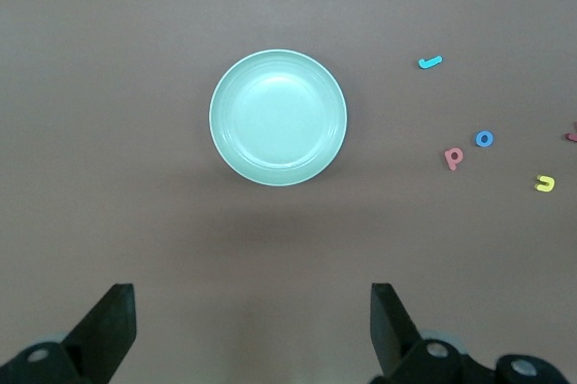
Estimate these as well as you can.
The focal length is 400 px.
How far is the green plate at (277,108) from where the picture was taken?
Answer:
0.591 m.
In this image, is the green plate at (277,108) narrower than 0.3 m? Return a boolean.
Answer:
True
